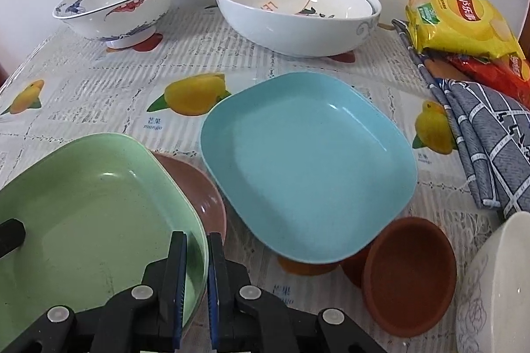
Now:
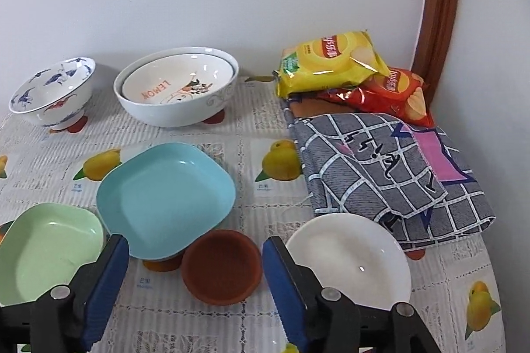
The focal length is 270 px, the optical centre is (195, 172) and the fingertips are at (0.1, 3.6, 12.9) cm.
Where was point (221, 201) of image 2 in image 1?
[401, 171]
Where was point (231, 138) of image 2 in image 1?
[376, 85]
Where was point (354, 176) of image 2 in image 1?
[527, 167]
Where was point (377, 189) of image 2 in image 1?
out of view
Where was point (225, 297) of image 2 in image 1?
[415, 324]
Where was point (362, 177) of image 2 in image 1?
out of view
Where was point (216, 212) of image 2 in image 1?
[398, 188]
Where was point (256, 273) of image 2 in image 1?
[449, 287]
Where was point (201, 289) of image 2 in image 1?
[385, 310]
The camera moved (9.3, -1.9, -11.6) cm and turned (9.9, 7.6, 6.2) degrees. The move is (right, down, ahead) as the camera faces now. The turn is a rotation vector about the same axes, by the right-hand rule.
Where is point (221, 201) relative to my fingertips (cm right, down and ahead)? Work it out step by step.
Match in image 1: (401, 171)
Lens distortion: too large to triangulate
Estimated depth ≈ 29.4 cm
Right of the camera = (x - centre x) · depth / focal length = (221 - 195) · 29.4 / 270 = 2.8 cm
Down from the camera = (y - centre y) · depth / focal length = (201 - 172) · 29.4 / 270 = 3.2 cm
From the fingertips = (right, down, depth) - fingertips = (2.8, 3.2, 29.4) - (0.1, 3.6, 12.9) = (2.7, -0.4, 16.5) cm
Is that point where the fingertips would close? no
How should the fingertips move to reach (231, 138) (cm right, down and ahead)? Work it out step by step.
Match in image 1: (376, 85)
Lens distortion: too large to triangulate
Estimated depth ≈ 36.3 cm
Right of the camera = (x - centre x) · depth / focal length = (231 - 195) · 36.3 / 270 = 4.8 cm
Down from the camera = (y - centre y) · depth / focal length = (138 - 172) · 36.3 / 270 = -4.6 cm
From the fingertips = (right, down, depth) - fingertips = (4.8, -4.6, 36.3) - (0.1, 3.6, 12.9) = (4.7, -8.2, 23.4) cm
Is that point where the fingertips would close? no
